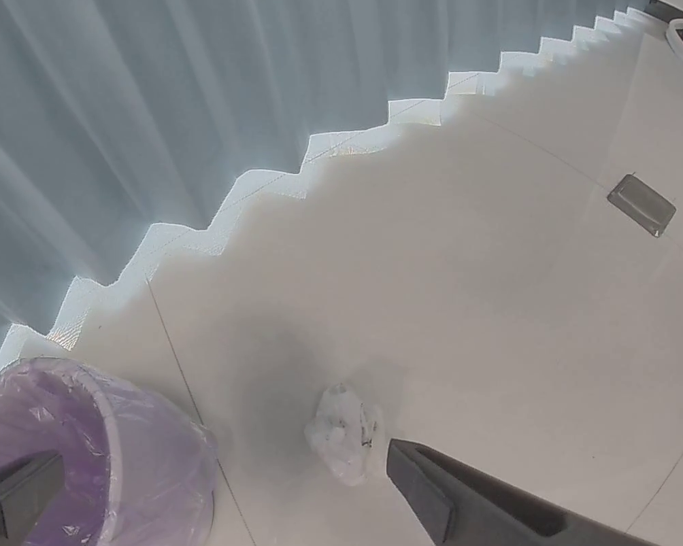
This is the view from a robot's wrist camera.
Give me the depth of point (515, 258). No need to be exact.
54 cm

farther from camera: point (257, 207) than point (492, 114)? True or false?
False

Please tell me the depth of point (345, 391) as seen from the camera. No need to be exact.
36 cm

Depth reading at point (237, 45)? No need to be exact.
48 cm

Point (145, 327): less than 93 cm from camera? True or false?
True

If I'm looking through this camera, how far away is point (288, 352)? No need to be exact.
48 cm

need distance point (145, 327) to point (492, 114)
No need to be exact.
84 cm

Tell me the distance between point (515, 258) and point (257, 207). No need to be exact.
45 cm

